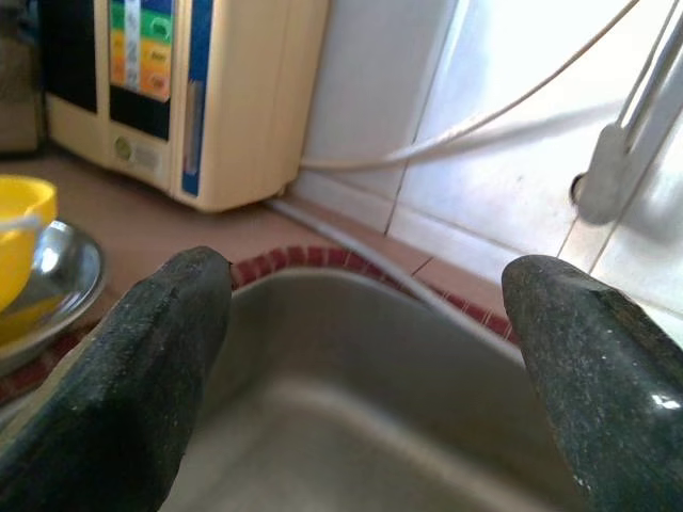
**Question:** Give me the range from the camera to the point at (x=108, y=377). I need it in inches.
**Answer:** Approximately 2 inches.

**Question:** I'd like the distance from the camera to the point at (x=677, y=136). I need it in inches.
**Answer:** Approximately 13 inches.

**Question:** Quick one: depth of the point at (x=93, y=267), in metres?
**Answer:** Approximately 0.23 metres.

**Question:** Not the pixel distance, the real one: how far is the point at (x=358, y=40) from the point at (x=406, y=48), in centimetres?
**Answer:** Approximately 5 centimetres.

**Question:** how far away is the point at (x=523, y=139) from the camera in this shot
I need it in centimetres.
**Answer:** Approximately 37 centimetres.

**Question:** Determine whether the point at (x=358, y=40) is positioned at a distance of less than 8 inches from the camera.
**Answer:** Nope.

